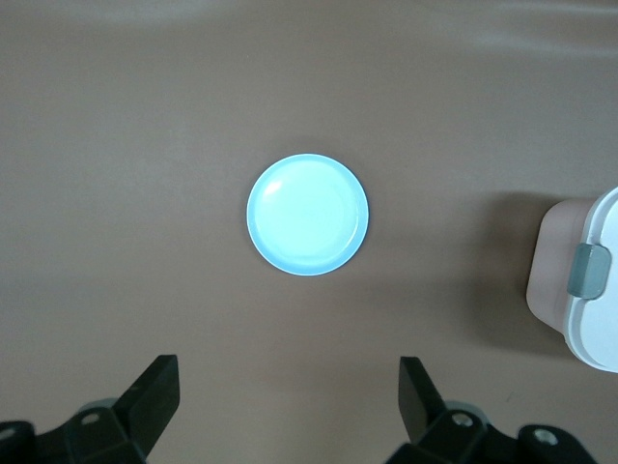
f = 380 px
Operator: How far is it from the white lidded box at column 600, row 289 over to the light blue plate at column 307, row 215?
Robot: 391 millimetres.
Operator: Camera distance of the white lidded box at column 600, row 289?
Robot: 443 millimetres.
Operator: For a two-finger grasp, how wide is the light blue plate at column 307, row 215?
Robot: 188 millimetres.
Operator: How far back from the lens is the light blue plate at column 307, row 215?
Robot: 586 millimetres.
